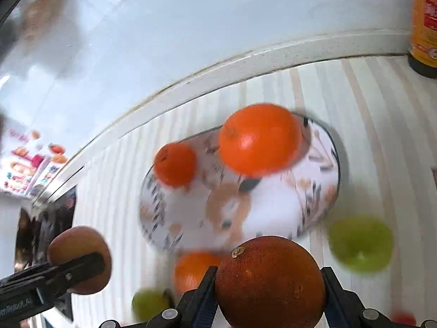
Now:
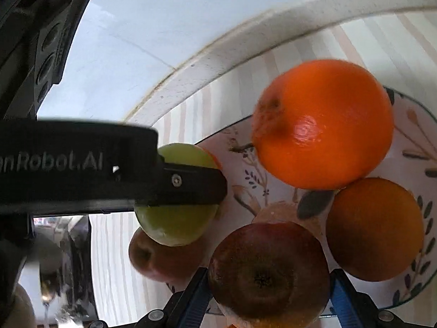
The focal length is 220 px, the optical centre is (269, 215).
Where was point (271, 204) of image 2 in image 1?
[224, 183]
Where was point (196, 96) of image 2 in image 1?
[186, 106]
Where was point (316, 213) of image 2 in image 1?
[249, 189]
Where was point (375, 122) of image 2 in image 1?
[279, 135]
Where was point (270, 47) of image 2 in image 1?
[245, 78]
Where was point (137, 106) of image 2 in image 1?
[140, 104]
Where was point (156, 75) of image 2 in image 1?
[160, 84]
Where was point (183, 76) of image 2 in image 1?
[180, 89]
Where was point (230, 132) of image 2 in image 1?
[206, 135]
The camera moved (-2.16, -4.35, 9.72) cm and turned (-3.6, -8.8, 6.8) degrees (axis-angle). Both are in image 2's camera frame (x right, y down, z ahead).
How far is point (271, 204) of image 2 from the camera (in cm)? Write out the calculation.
Same point in image 1: (224, 183)
Lens distortion: small
Without the rotation = (224, 183) rotated by (3.6, 8.8, -6.8) degrees = (254, 173)
Disparity in y = 173 - 204 = -31 px
Pixels from centre = 173 - 215 = -42 px
Depth = (focal length * move down - pixels from centre * move ahead) / disparity = (220 * (-4.35) - (-42) * 9.72) / (-31) = (-957 - (-408.24)) / (-31) = -548.76 / (-31) = 17.7 cm
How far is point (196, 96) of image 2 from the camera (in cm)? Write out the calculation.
Same point in image 1: (186, 106)
Lens distortion: too large to triangulate
Estimated depth ~ 25.8 cm
